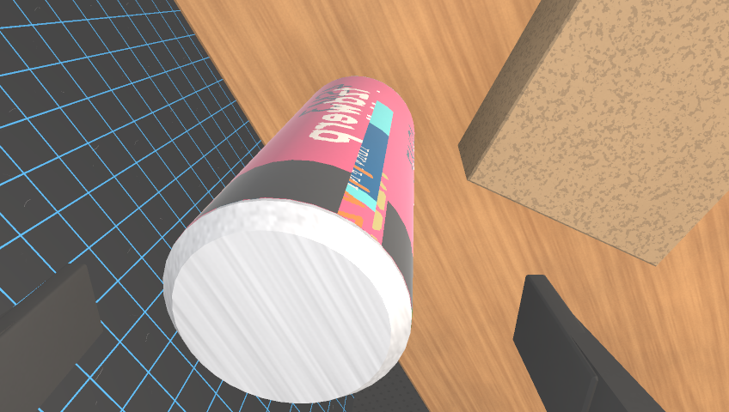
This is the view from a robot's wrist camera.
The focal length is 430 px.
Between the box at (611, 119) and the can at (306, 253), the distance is 126 millimetres.
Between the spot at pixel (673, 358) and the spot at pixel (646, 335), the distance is 24 millimetres.
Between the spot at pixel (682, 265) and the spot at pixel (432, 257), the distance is 125 millimetres.
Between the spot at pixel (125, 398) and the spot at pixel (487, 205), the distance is 470 millimetres.
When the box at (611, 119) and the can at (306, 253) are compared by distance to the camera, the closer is the can.
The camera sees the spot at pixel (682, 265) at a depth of 220 millimetres.
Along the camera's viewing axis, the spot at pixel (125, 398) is 479 millimetres out.
